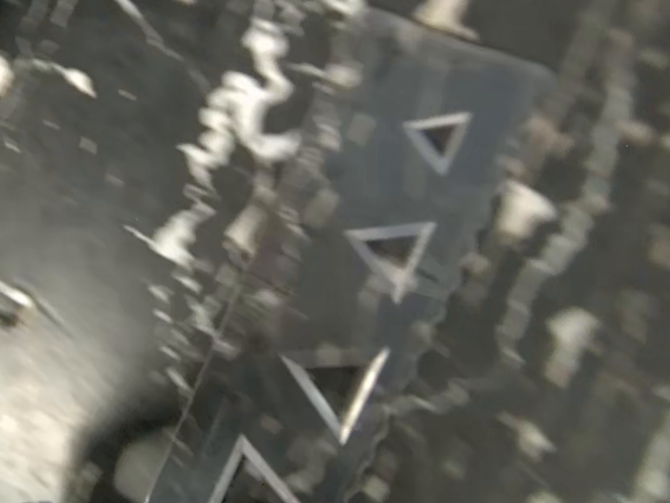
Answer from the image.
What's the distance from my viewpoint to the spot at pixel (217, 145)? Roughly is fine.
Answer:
It's roughly 9 centimeters from the lens.
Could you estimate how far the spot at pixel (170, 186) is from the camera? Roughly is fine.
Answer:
9 centimeters or so.
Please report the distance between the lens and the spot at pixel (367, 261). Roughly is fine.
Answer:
Maybe 10 centimeters.
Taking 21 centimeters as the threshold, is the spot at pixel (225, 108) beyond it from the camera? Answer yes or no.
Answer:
no
